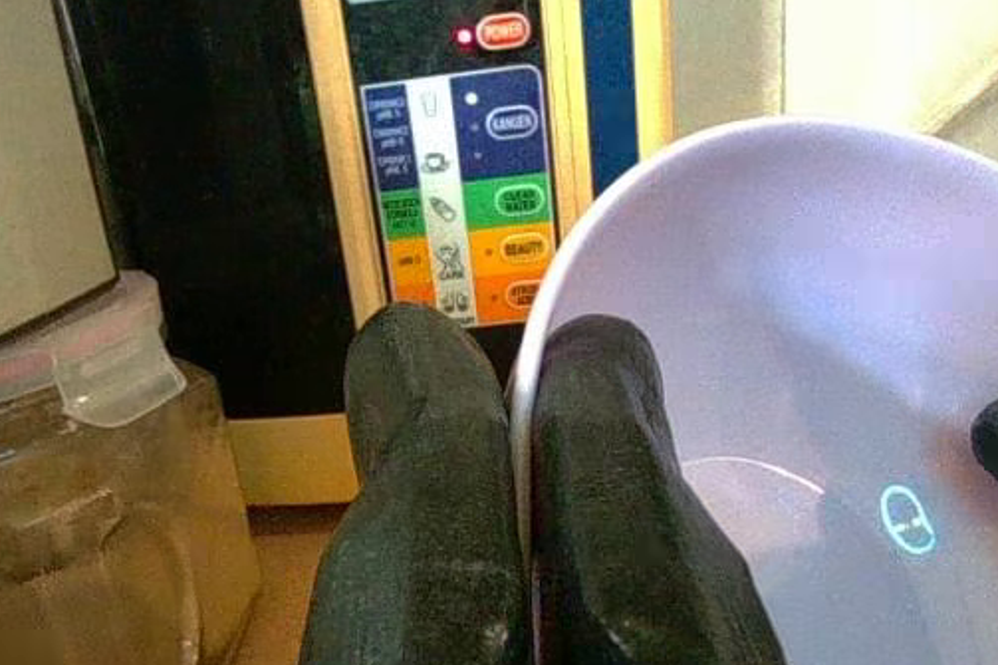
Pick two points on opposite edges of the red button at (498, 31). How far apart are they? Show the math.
Physical size ≈ 2.0 cm
Edges: (475, 31), (530, 31)
Size in pixels = 530 - 475 = 55 px
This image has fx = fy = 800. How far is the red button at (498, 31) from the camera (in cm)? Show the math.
Depth = focal length · physical size / size in pixels = 800 · 2.0 / 55 = 29.1 cm
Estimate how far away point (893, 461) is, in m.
0.16
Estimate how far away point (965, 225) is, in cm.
14.6
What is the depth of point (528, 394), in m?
0.09
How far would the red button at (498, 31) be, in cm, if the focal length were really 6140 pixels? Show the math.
Depth = focal length · physical size / size in pixels = 6140 · 2.0 / 55 = 223.3 cm
